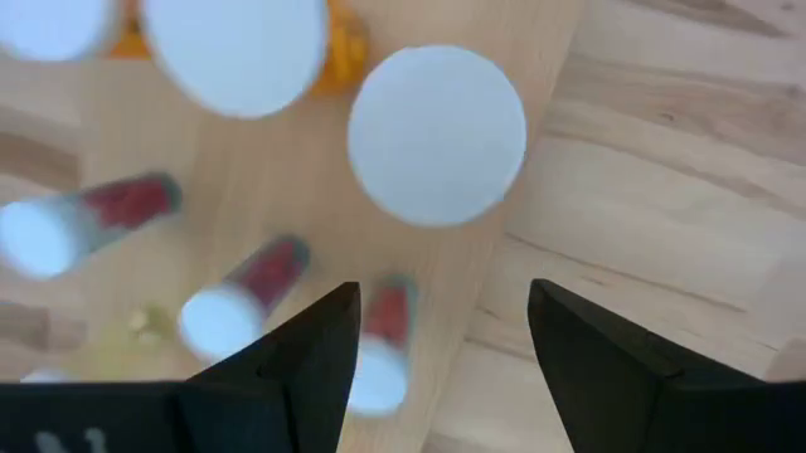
Q1. Tell me the up/down offset of the round white cap at x=379, y=390 relative to the end effector's line of sight in the wrist image. Measure in cm. Reply in plain English.
A1. 4.1 centimetres down in the tool frame.

Q2. Does the TCP fall short of the round white cap at x=379, y=390 after 2.4 centimetres along its heading?
A2. nope

Q3. Must the end effector translate rightward to align with the round white cap at x=379, y=390?
A3. nope

